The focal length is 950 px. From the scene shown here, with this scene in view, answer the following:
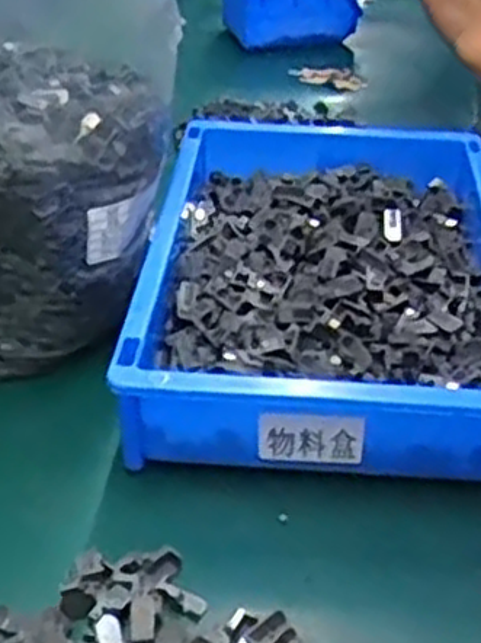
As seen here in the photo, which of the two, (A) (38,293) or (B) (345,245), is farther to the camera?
(B) (345,245)

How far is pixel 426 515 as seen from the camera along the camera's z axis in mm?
459

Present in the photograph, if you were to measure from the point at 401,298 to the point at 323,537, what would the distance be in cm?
15.2

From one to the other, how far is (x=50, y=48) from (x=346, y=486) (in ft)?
1.029

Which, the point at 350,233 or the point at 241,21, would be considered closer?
the point at 350,233

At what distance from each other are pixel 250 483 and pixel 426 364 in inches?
4.33

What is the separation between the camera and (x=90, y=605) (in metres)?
0.404

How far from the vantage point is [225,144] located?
68.4 cm

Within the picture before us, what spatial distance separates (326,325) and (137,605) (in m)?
0.189

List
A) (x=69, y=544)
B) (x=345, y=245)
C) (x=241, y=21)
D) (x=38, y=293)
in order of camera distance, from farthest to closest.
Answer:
(x=241, y=21) → (x=345, y=245) → (x=38, y=293) → (x=69, y=544)

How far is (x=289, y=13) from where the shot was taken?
3.344 feet

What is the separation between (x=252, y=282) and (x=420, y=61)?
0.574 metres

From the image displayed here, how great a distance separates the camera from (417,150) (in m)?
0.676

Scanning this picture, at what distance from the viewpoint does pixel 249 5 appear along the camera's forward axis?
1021mm

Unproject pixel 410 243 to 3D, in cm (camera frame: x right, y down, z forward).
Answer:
(10.8, -4.9, 59.6)

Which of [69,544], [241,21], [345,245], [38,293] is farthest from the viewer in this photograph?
[241,21]

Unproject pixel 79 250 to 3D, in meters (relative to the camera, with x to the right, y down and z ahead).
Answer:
(-0.084, -0.037, 0.497)

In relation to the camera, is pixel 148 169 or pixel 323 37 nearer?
pixel 148 169

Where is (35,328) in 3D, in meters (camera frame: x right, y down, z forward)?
(-0.113, 0.003, 0.525)

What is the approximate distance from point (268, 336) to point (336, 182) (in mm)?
191

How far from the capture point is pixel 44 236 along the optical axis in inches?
18.91

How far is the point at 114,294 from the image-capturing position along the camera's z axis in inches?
21.14

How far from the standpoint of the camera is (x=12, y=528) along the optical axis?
461mm
